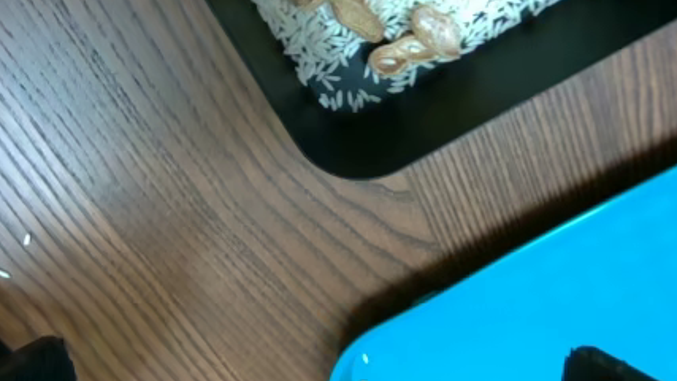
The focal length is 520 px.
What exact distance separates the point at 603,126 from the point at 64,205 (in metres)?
0.227

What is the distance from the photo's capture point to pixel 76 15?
175mm

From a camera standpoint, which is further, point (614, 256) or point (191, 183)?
point (614, 256)

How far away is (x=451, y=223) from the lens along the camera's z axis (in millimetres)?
233

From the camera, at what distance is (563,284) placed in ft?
0.839

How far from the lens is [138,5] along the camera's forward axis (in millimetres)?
176

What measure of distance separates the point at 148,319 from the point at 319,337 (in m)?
0.082

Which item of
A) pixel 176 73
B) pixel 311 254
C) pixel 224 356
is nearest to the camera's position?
pixel 176 73

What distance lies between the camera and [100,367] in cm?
24.9

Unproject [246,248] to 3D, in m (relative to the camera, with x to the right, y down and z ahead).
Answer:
(-0.041, 0.026, 0.227)

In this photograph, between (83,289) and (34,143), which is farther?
(83,289)

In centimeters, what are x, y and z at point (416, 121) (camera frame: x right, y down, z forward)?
(2.8, -2.5, 18.6)

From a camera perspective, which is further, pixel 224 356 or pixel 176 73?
pixel 224 356

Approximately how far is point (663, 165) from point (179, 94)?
210 mm

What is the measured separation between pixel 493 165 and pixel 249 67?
4.38 inches

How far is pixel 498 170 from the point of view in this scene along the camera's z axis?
223 mm

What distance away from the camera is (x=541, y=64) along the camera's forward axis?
0.575 feet

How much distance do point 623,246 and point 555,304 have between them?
4.2 cm

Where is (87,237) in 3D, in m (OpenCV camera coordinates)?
(-0.107, 0.020, 0.215)

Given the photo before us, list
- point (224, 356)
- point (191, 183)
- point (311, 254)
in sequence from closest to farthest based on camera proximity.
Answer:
point (191, 183)
point (311, 254)
point (224, 356)

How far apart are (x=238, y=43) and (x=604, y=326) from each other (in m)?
0.232

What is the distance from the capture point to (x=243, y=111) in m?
0.198

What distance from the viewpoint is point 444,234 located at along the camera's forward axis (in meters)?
0.235
